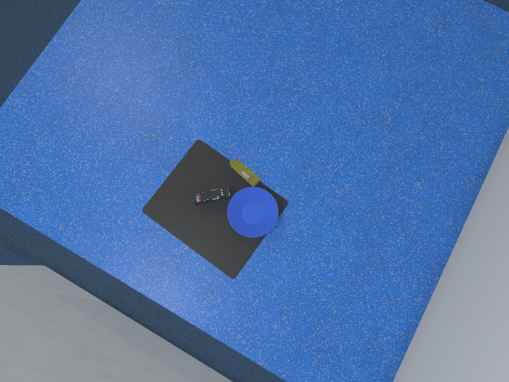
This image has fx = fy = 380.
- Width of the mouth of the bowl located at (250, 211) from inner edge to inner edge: 11.4 cm
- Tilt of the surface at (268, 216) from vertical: 52°
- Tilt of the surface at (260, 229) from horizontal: 38°
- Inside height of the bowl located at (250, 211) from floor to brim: 2.5 cm
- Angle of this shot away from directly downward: 12°
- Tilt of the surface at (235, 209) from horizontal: 38°
